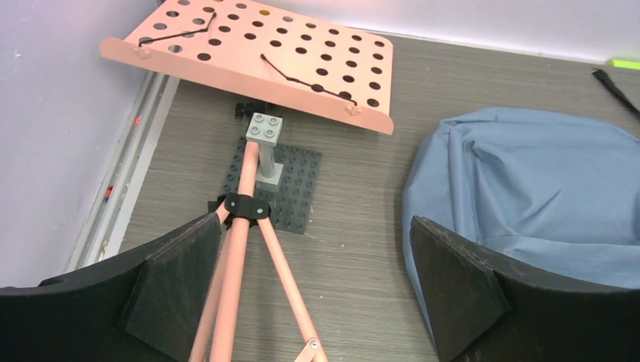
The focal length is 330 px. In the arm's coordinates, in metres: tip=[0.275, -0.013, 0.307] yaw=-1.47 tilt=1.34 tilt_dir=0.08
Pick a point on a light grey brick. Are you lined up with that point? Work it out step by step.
Light grey brick: pixel (265, 130)
Spot straight below the gripper: (301, 288)
Offset right in the image ~ -0.043 m
Offset up in the image ~ 0.154 m
Image right, in the arm's axes = (cos(yaw), sin(yaw)) = (cos(-1.47), sin(-1.47)) = (0.101, -0.995)
Image up, in the arm's axes = (-sin(yaw), cos(yaw)) = (0.995, 0.101)
Move = offset right * image right + offset up * image up = -0.043 * (0.101, -0.995) + 0.154 * (0.995, 0.101) = (0.149, 0.058) m
New position = tip + move = (0.275, -0.013) + (0.149, 0.058) = (0.424, 0.045) m
Distance to move = sqrt(0.149**2 + 0.058**2) = 0.160 m
Lined up (within 0.02 m)? 0.160 >= 0.02, so no
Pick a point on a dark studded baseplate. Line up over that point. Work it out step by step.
Dark studded baseplate: pixel (290, 185)
Spot straight below the gripper: (301, 288)
Offset right in the image ~ -0.017 m
Offset up in the image ~ 0.159 m
Image right, in the arm's axes = (cos(yaw), sin(yaw)) = (cos(-1.47), sin(-1.47)) = (0.101, -0.995)
Image up, in the arm's axes = (-sin(yaw), cos(yaw)) = (0.995, 0.101)
Move = offset right * image right + offset up * image up = -0.017 * (0.101, -0.995) + 0.159 * (0.995, 0.101) = (0.156, 0.033) m
New position = tip + move = (0.275, -0.013) + (0.156, 0.033) = (0.431, 0.020) m
Distance to move = sqrt(0.156**2 + 0.033**2) = 0.159 m
Lined up to begin with (within 0.02 m)? 0.159 >= 0.02, so no
